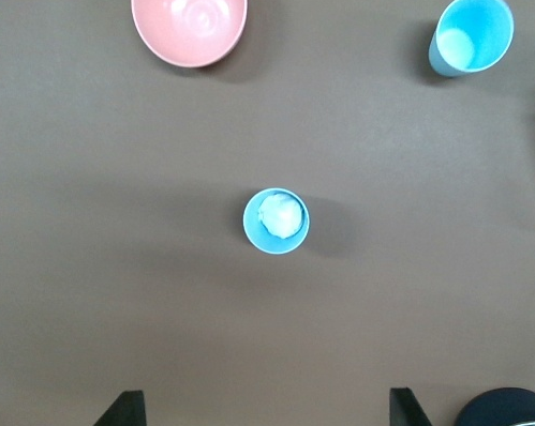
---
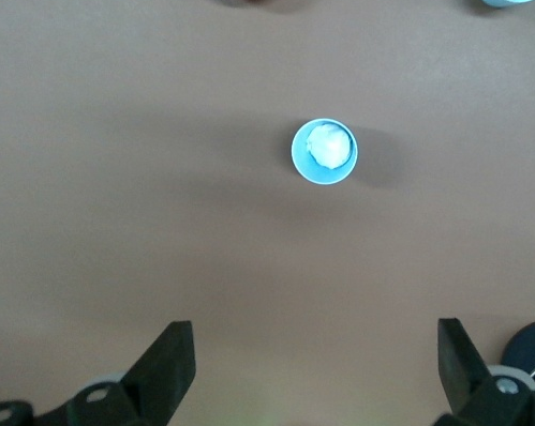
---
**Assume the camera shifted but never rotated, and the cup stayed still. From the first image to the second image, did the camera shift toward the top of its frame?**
no

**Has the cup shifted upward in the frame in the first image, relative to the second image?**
no

